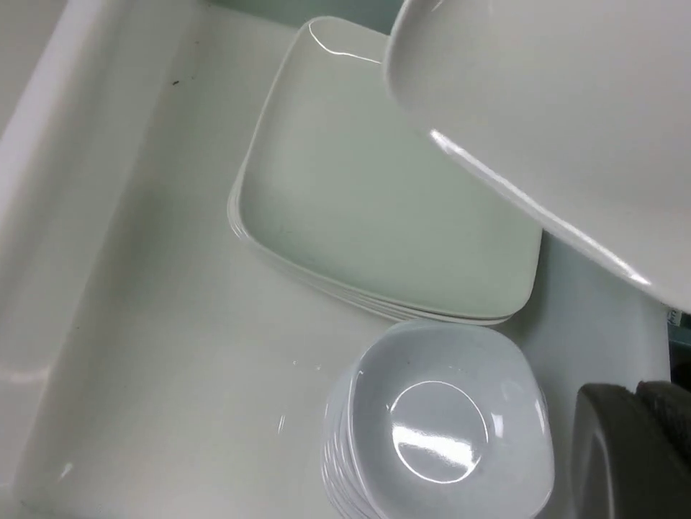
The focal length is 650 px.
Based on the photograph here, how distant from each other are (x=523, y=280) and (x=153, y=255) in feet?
0.929

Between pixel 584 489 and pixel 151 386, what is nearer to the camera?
pixel 584 489

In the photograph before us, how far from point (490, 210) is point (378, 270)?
0.369 feet

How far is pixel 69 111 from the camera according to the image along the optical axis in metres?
0.398

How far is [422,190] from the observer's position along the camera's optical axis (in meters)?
0.529

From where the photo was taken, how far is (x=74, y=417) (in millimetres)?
444

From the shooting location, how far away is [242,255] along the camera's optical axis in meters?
0.518

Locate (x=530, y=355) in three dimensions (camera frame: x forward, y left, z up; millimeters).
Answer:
(505, -146, -76)

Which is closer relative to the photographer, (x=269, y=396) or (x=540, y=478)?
(x=540, y=478)

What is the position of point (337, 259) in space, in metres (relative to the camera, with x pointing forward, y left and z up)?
(0.484, 0.006, 0.000)

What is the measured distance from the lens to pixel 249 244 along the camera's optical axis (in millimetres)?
479

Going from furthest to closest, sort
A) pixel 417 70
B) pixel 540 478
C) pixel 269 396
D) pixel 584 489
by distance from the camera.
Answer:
pixel 269 396, pixel 540 478, pixel 417 70, pixel 584 489

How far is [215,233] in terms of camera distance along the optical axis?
1.711 ft

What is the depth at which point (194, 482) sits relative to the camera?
440 millimetres

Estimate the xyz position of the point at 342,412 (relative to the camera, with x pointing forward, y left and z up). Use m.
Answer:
(0.386, 0.002, -0.091)

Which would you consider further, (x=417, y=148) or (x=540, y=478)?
(x=417, y=148)

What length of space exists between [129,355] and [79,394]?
40 mm

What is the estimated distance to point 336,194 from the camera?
515mm

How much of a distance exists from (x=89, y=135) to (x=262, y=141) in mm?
126

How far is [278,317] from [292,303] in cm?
1.6

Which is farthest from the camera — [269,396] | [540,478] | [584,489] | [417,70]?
[269,396]

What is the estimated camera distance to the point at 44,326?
17.69 inches

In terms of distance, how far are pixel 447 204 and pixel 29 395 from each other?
1.085 ft
